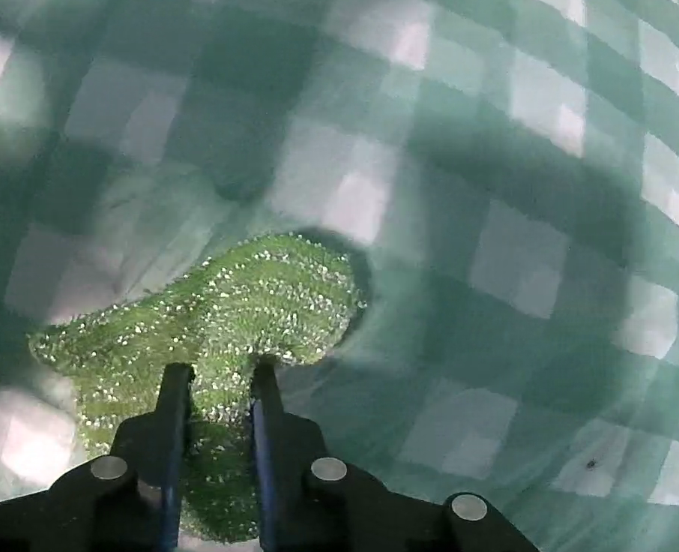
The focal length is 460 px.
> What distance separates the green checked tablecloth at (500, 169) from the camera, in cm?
15.0 cm
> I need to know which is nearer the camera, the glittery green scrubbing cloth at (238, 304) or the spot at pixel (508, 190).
the glittery green scrubbing cloth at (238, 304)
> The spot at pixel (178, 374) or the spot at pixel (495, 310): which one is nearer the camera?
the spot at pixel (178, 374)
